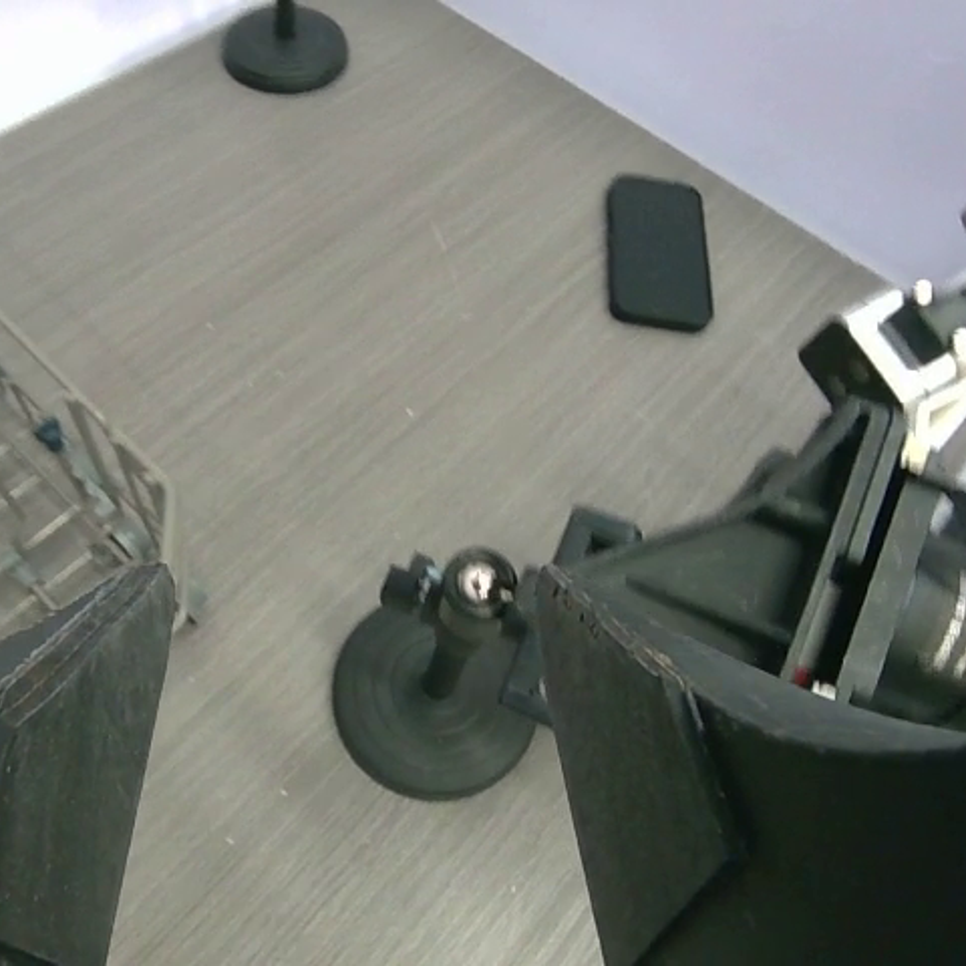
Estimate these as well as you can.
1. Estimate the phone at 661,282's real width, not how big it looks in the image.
My estimate is 0.079 metres.
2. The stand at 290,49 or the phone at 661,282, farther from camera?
The stand, I'd say.
